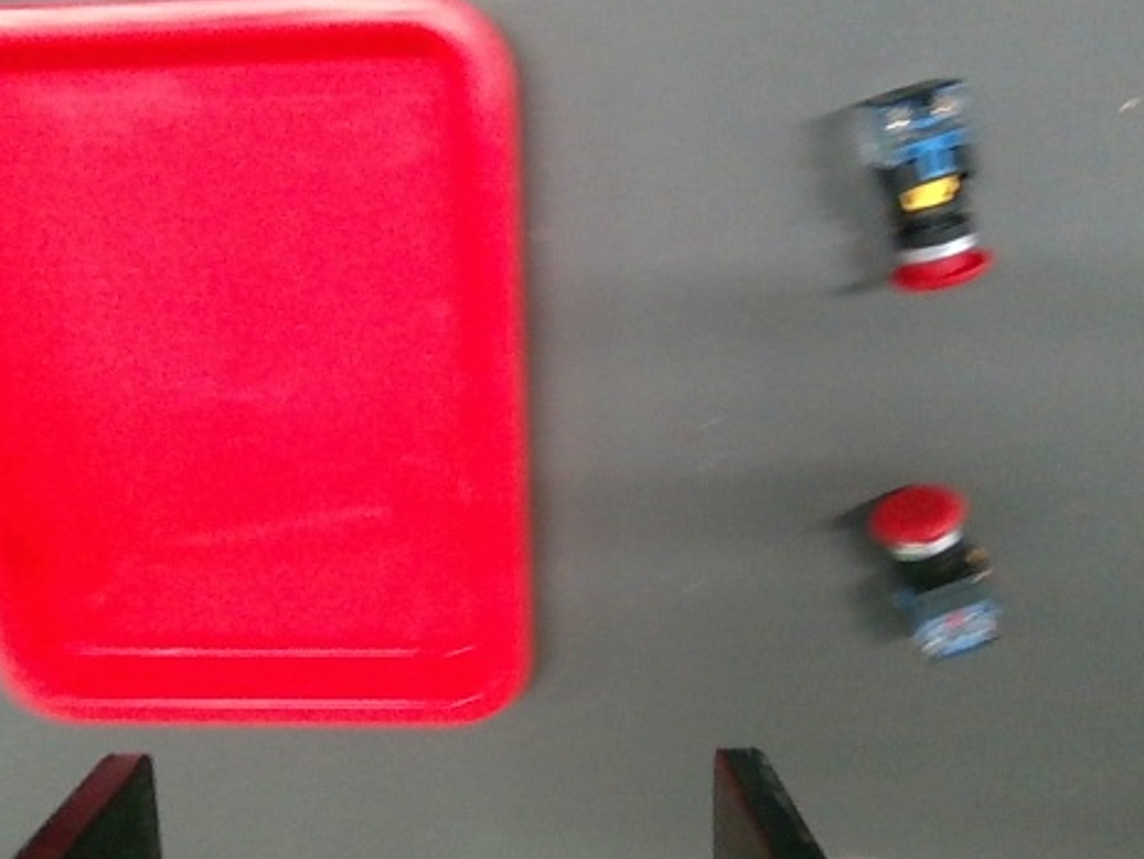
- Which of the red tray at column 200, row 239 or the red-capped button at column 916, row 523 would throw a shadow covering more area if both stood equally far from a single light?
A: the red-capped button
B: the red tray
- B
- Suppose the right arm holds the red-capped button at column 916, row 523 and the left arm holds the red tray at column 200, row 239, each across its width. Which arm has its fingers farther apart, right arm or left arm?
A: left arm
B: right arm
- A
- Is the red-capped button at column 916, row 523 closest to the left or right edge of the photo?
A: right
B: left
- A
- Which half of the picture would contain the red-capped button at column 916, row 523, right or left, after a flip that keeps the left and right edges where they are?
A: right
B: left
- A
